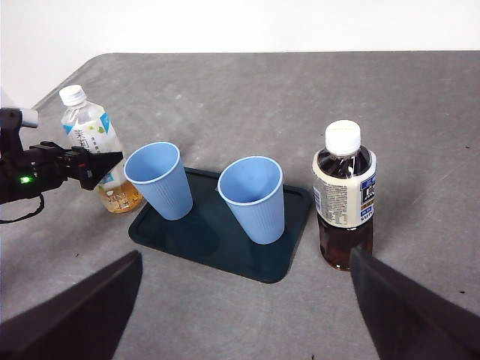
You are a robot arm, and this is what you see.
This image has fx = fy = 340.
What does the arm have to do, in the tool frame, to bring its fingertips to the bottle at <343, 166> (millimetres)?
90 mm to the right, then 30 mm down, then 191 mm forward.
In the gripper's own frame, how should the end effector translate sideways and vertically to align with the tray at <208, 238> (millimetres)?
55 mm to the left, then 190 mm down.
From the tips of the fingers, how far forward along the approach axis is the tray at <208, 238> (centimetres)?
32.9 cm.
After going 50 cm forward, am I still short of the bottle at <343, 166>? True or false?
False.
